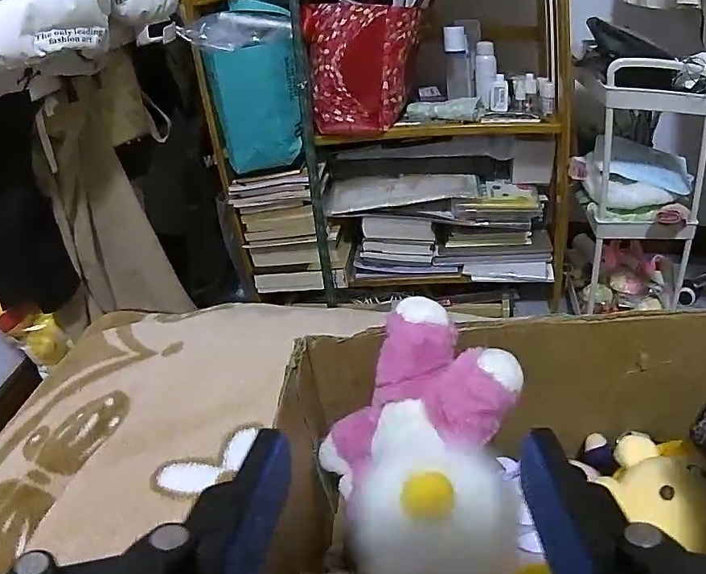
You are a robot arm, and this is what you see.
For this photo, is the wooden shelf at (562, 52) or the tan blanket at (35, 510) closer to the camera?
A) the tan blanket B) the wooden shelf
A
Check which of the yellow plush at (662, 477) and point (529, 303) is farther from the camera.
A) the yellow plush at (662, 477) B) point (529, 303)
B
Distance of point (67, 449) from the lens?
A) 19 cm B) 34 cm
B
Looking at this photo, what's the depth of the small white cart at (654, 163)?
A) 112 cm B) 78 cm
B
Is distance camera to point (96, 164) smaller than 190 cm?
A) No B) Yes
B
I'd like to know which is nearer the camera: the open cardboard box at (582, 366) or point (510, 158).
A) point (510, 158) B) the open cardboard box at (582, 366)
B
Where along the depth axis is point (583, 282), counting from the camera?
A) 97 cm B) 25 cm C) 50 cm D) 188 cm
A
Tell me how far it is between the open cardboard box at (582, 366) and the small white cart at (654, 163).
A) 32 cm B) 50 cm C) 77 cm D) 118 cm
C
